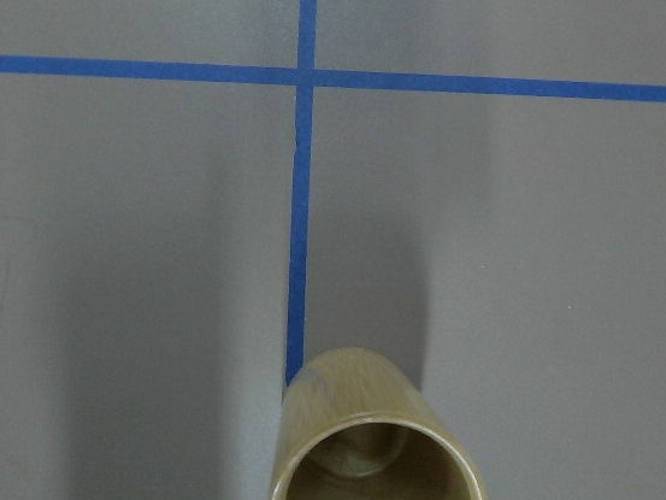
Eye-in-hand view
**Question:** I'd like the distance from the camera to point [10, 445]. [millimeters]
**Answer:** 327 mm

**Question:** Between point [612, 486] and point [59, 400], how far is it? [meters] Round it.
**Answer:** 0.33 m

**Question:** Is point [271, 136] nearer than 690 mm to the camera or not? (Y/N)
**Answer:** Y

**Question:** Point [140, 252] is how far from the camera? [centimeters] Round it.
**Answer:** 33 cm

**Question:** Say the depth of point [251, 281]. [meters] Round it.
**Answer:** 0.33 m

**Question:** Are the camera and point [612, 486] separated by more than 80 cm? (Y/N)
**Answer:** N

